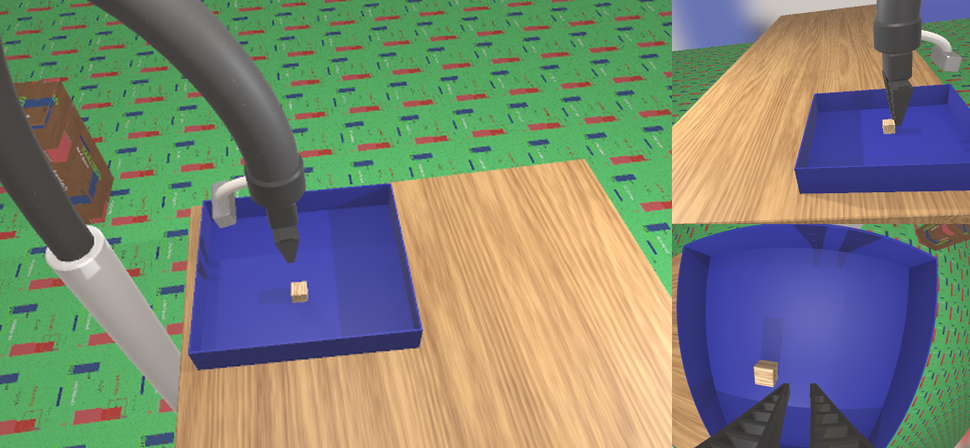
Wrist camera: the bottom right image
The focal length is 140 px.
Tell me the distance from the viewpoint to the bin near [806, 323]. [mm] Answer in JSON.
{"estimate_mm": 150}
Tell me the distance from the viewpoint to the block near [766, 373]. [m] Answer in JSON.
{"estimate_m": 0.137}
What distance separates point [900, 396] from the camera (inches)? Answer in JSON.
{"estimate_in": 5.6}
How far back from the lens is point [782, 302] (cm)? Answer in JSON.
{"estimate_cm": 14.4}
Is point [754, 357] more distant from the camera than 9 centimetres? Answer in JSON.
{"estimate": true}
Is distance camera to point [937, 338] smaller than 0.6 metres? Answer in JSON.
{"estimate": false}
